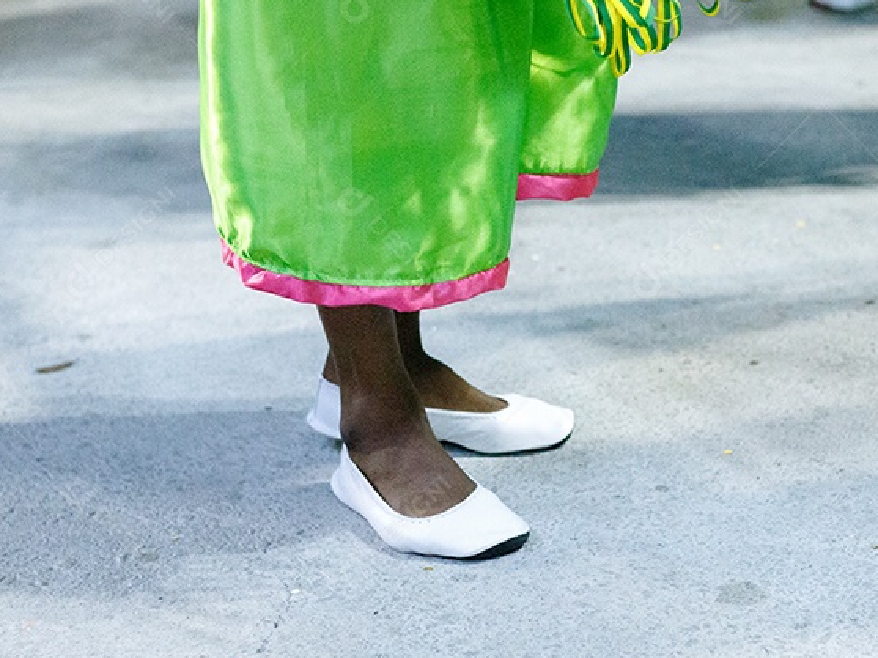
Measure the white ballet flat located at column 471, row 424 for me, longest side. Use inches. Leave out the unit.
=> 9.9
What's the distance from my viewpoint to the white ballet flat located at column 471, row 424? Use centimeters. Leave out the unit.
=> 227.8
